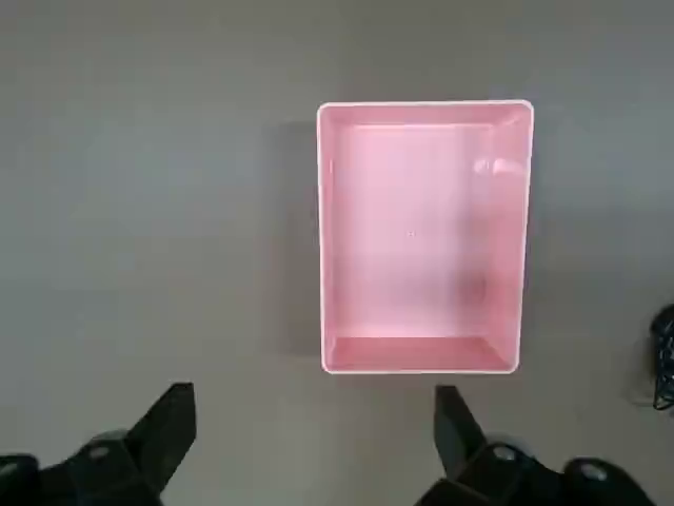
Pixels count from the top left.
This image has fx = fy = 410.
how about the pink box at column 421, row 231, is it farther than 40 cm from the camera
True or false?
true
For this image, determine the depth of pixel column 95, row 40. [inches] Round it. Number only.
22
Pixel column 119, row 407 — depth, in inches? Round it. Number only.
25
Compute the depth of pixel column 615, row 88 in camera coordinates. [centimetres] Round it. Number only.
53
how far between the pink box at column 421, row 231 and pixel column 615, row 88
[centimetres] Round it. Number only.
31
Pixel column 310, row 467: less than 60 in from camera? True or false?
true
